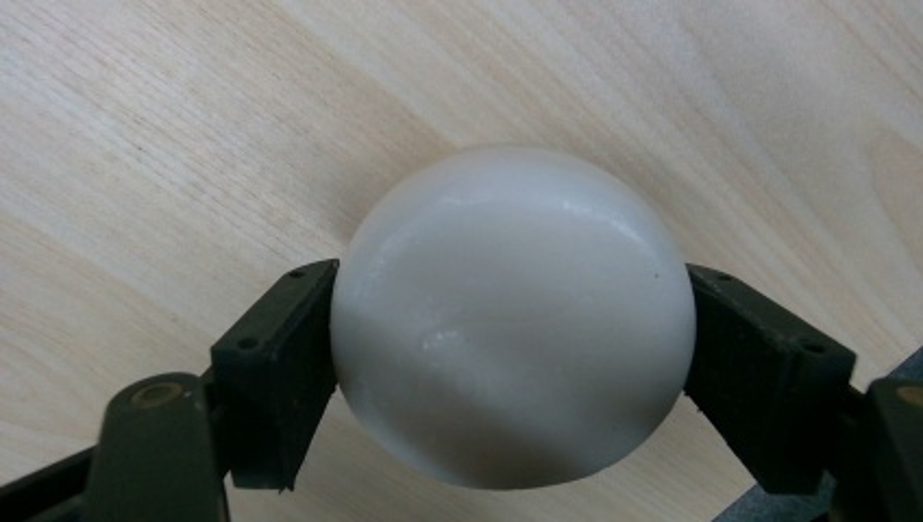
Jaw opening for the round pale soap?
(A) 61 mm
(B) 252 mm
(C) 124 mm
(D) 30 mm
=> A
Camera distance of the round pale soap?
(A) 75 mm
(B) 41 mm
=> A
